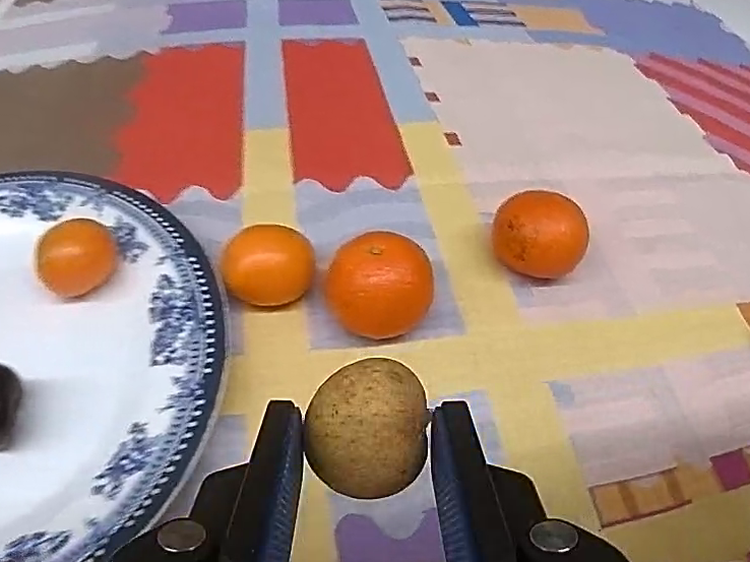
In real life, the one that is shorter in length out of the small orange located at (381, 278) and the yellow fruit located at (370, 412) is the yellow fruit.
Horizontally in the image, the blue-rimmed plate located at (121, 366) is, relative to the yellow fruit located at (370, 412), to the left.
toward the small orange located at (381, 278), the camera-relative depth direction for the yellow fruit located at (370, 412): farther
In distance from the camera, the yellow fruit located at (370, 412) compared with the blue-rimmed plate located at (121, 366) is closer.
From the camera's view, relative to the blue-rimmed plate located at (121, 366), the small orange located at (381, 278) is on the right.
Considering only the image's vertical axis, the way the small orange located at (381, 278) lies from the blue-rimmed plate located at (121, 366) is up.
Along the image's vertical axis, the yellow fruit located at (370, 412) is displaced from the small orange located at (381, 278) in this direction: down.
